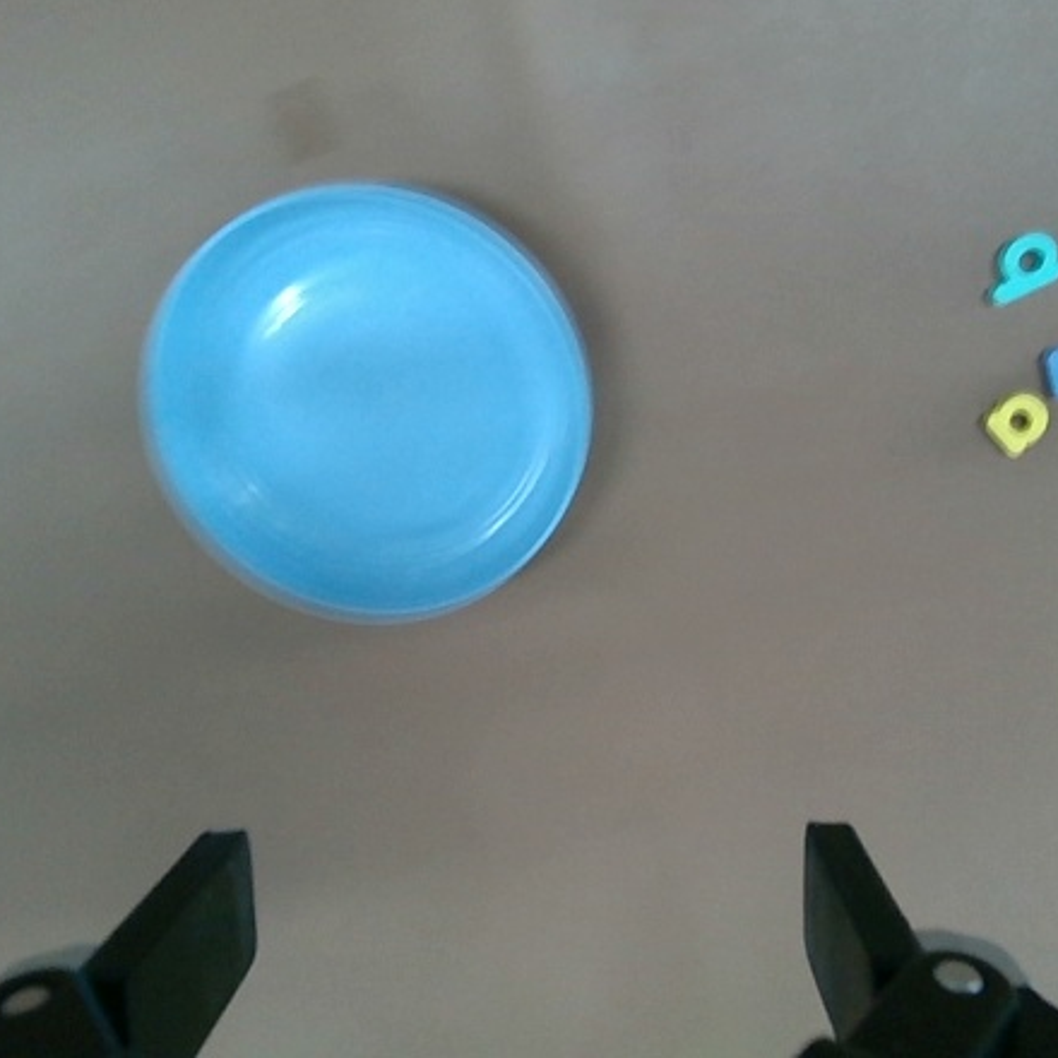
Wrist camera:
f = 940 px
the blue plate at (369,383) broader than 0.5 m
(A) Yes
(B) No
B
